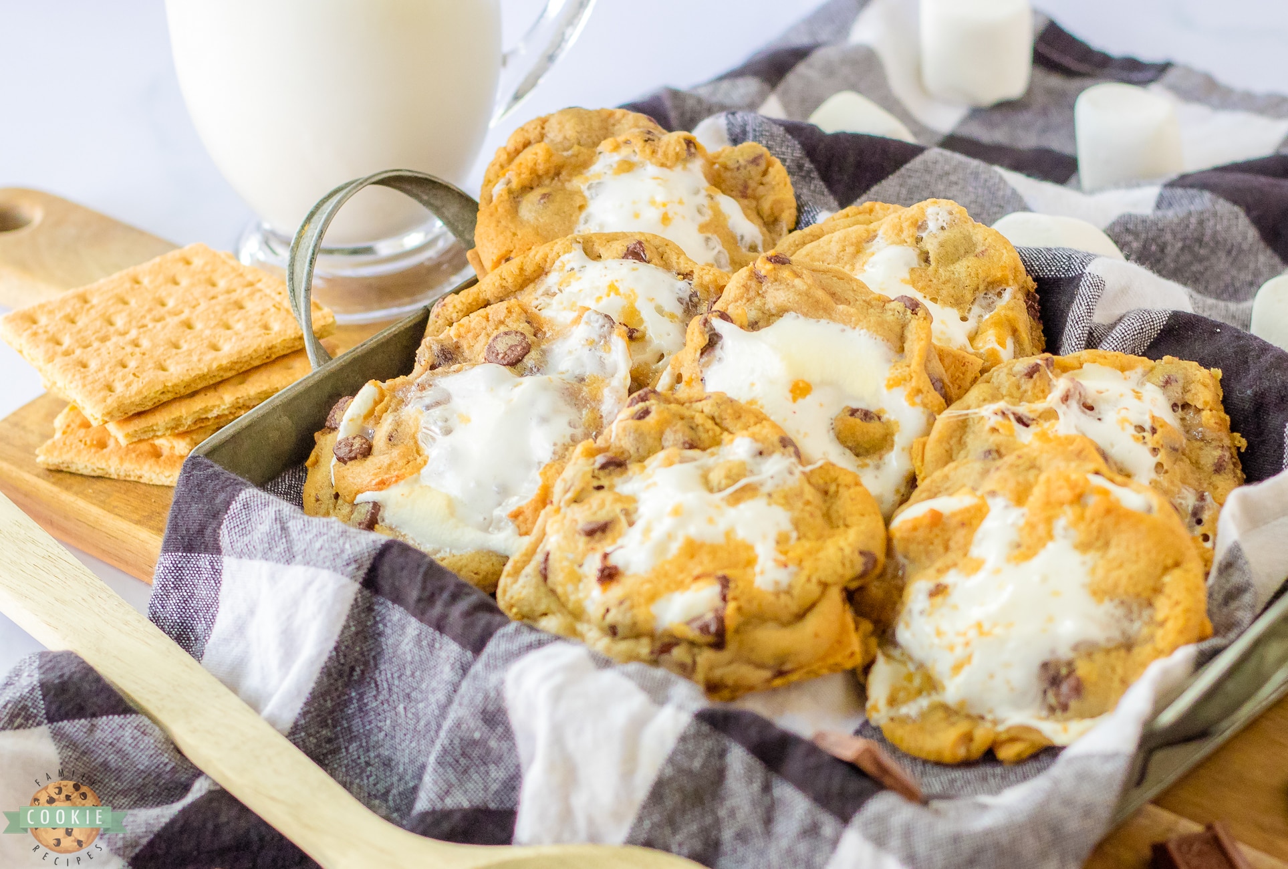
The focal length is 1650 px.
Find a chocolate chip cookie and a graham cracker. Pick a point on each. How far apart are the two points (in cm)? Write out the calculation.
Chocolate chip cookie: pixel (702, 549), depth ~ 32.4 cm
Graham cracker: pixel (215, 400), depth ~ 45.8 cm
Difference across the image ~ 13.4 cm
Depth difference = 45.8 - 32.4 = 13.4 cm
Distance = sqrt(difference across the image**2 + depth difference**2) = sqrt(13.4**2 + 13.4**2) = 19.0 cm
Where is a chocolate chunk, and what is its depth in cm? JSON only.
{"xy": [869, 763], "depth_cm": 30.0}
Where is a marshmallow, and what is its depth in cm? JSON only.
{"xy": [1057, 233], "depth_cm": 46.1}
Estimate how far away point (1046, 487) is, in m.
0.326
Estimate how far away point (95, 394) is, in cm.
44.6
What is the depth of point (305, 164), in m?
0.494
